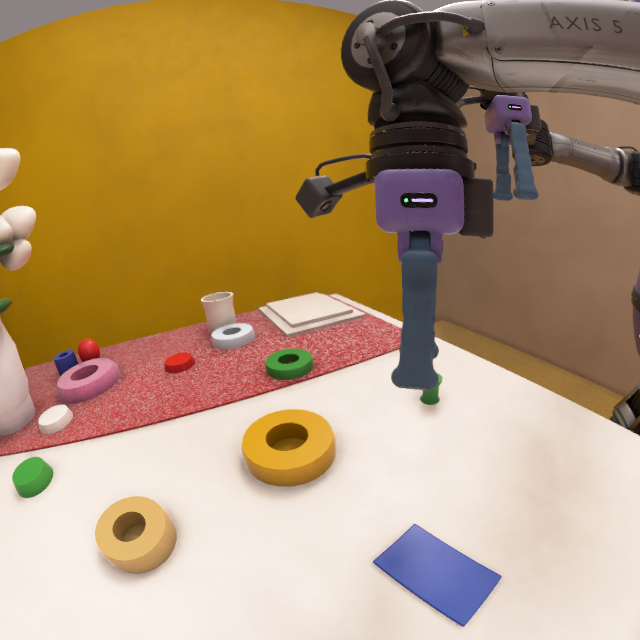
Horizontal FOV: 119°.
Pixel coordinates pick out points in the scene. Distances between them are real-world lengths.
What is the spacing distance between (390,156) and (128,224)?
1458mm

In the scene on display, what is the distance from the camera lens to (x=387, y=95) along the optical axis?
132mm

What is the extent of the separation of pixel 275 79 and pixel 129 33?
33.86 inches

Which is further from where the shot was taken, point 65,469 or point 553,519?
point 65,469

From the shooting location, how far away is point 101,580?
0.490 feet

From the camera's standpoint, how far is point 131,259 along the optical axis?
1.260 metres

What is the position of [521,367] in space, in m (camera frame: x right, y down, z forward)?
(1.265, 0.298, 1.638)

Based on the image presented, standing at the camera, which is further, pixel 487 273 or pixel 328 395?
pixel 487 273

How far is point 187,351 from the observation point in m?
0.594

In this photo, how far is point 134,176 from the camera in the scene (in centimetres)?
115.3

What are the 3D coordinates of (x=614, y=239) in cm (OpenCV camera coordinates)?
(155.9, -42.6, 106.3)

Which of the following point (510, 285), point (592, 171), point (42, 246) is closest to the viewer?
point (592, 171)

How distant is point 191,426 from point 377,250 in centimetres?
167.4

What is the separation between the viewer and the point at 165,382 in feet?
1.565

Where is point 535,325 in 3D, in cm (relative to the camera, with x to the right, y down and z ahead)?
(141.1, 3.6, 168.1)

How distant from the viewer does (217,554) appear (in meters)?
0.198

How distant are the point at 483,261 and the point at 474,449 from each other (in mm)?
2040

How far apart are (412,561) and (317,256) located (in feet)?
5.267

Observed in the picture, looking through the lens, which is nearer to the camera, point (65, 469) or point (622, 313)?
point (65, 469)

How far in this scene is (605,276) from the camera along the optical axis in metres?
1.165

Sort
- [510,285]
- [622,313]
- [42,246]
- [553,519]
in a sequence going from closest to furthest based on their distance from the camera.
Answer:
[553,519], [42,246], [622,313], [510,285]

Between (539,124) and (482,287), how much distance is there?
1.990m

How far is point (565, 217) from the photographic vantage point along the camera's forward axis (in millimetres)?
1312
